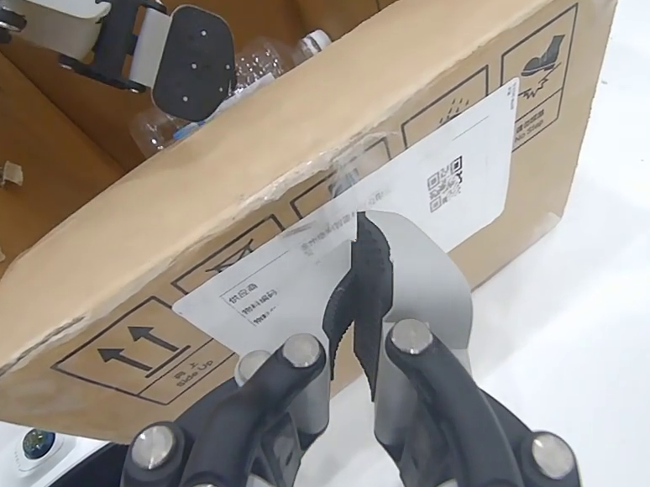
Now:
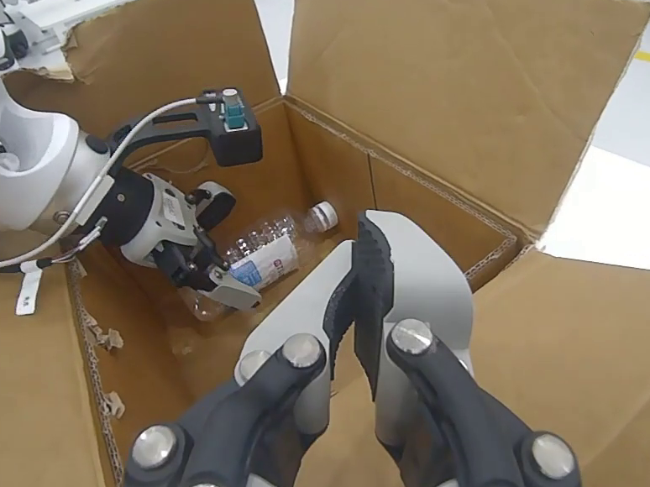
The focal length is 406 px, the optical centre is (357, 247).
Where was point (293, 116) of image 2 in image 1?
out of view
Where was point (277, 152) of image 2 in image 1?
out of view
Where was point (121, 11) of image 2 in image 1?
out of view
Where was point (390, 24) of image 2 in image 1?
out of view
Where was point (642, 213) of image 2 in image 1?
out of view
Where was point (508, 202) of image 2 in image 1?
out of view
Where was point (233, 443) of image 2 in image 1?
on the gripper
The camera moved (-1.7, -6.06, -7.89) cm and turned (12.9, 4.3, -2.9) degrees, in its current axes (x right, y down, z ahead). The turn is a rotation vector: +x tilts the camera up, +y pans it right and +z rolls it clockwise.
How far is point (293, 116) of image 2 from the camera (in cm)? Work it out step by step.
In image 1: out of view, so can't triangulate
Depth by eye ≈ 41.0 cm
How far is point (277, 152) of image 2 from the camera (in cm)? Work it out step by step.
In image 1: out of view, so can't triangulate
Depth by eye ≈ 43.2 cm
